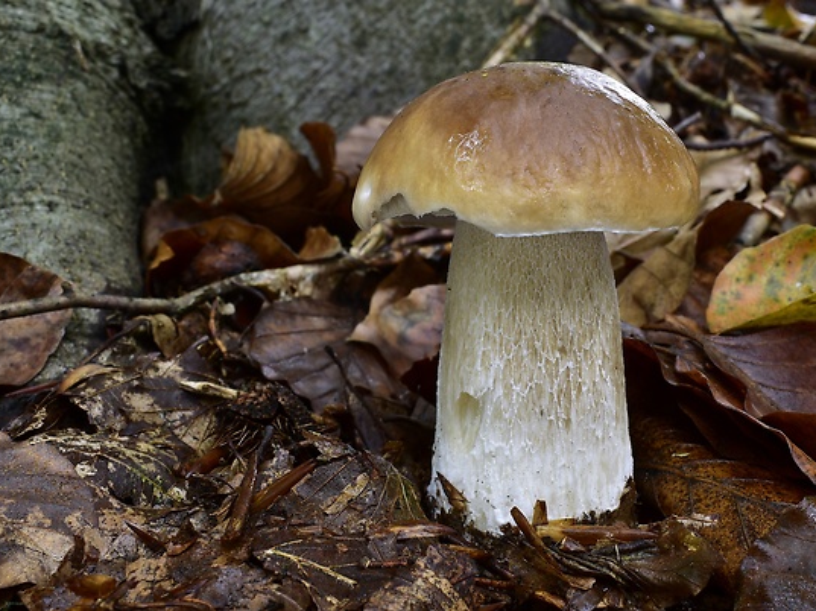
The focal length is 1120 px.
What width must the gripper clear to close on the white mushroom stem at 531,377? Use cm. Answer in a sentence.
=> The white mushroom stem at 531,377 is approximately 5.5 centimetres in width.
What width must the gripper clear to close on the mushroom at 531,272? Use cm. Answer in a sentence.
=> The mushroom at 531,272 is approximately 9.9 centimetres in width.
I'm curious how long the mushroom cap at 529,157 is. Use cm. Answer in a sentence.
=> Taking its longest dimension, the mushroom cap at 529,157 measures about 8.7 centimetres.
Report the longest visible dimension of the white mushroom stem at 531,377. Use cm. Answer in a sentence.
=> In real life, the white mushroom stem at 531,377 is about 8.1 centimetres long.
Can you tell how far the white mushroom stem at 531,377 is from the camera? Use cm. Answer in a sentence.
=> Relative to the camera, the white mushroom stem at 531,377 sits at a depth of 33.5 centimetres.
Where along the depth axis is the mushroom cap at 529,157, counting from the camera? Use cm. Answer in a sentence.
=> From the viewpoint of this photo, the mushroom cap at 529,157 is 29.4 centimetres away.
